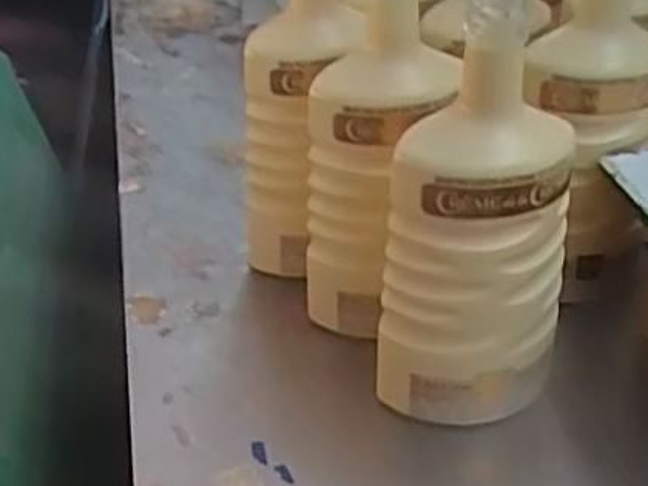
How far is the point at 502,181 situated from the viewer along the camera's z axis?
453 mm

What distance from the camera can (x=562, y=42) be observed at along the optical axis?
0.549 meters

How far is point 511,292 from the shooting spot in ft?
1.628

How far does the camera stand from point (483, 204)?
1.499ft

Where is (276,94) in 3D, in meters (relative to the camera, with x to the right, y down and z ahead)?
(-0.028, -0.089, 0.561)

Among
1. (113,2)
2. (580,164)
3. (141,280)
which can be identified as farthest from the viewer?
(113,2)

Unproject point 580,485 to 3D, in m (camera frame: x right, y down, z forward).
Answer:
(0.139, 0.131, 0.503)

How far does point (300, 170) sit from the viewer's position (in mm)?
587

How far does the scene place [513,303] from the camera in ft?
1.647

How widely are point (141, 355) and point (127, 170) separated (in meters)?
0.209

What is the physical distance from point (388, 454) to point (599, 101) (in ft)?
0.783

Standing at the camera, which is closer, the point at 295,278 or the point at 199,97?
the point at 295,278

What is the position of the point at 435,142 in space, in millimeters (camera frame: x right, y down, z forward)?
(55, -49, 454)

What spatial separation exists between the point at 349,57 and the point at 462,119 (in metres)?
0.105

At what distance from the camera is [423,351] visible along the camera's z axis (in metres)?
0.517

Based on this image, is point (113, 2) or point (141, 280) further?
point (113, 2)

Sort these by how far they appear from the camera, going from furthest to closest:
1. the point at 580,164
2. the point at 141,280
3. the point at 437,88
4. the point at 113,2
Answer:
the point at 113,2, the point at 141,280, the point at 580,164, the point at 437,88

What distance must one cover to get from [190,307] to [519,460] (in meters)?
0.235

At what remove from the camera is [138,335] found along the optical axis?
603mm

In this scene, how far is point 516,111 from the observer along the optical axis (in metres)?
0.467

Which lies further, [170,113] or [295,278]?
[170,113]

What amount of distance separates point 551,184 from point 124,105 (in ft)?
1.579

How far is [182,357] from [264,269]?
100mm
